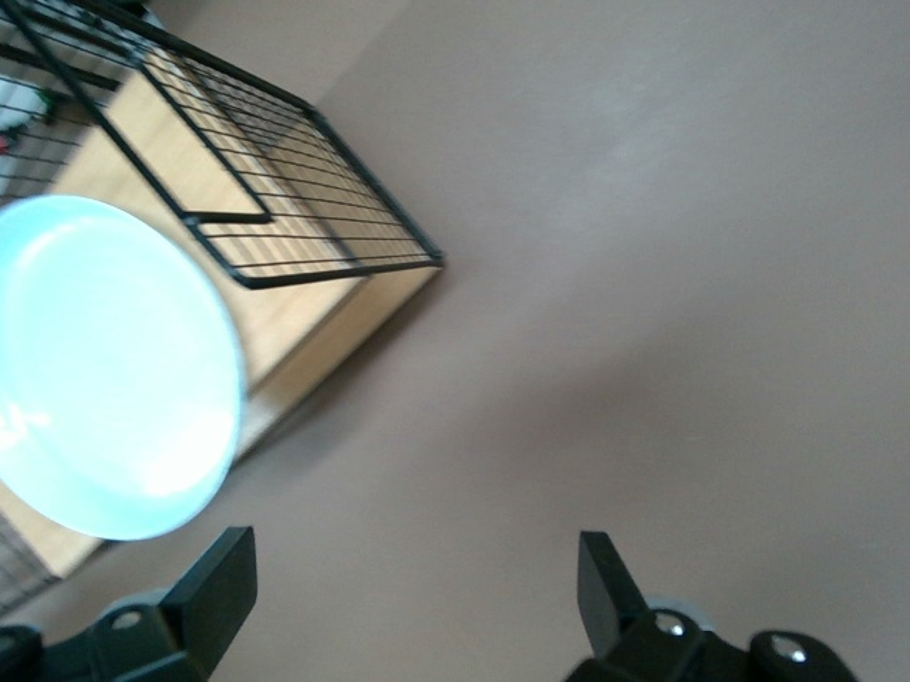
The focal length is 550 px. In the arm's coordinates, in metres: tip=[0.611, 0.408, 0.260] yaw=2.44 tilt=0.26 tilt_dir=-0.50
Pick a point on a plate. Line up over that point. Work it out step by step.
Plate: pixel (107, 370)
Where the gripper would land: (528, 364)
Gap right in the image ≈ -0.211 m
Gap up in the image ≈ 0.023 m
Image right, in the arm's axes = (cos(yaw), sin(yaw)) = (cos(2.44), sin(2.44)) = (-0.764, 0.645)
Image up, in the arm's axes = (-sin(yaw), cos(yaw)) = (-0.645, -0.764)
Move = gap right · image right + gap up · image up = -0.211 · (-0.764, 0.645) + 0.023 · (-0.645, -0.764) = (0.146, -0.154) m
Target = tip + move = (0.611, 0.408) + (0.146, -0.154) = (0.757, 0.254) m
Length of the move = √(0.146² + (-0.154)²) = 0.212 m
Lined up to begin with (within 0.02 m)? 0.212 ≥ 0.02, so no
